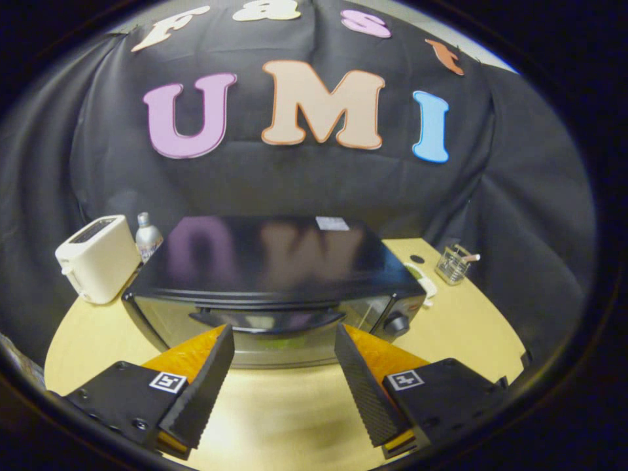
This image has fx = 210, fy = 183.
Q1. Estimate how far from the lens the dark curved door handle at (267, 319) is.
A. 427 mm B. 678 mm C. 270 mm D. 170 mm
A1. D

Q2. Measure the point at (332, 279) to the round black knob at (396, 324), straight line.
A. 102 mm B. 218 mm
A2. A

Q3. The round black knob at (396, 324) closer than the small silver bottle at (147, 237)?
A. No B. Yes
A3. B

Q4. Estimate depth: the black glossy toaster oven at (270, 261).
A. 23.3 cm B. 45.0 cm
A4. A

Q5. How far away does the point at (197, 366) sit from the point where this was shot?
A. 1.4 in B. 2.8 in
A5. B

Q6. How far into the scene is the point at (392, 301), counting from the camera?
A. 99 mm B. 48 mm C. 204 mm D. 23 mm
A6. C

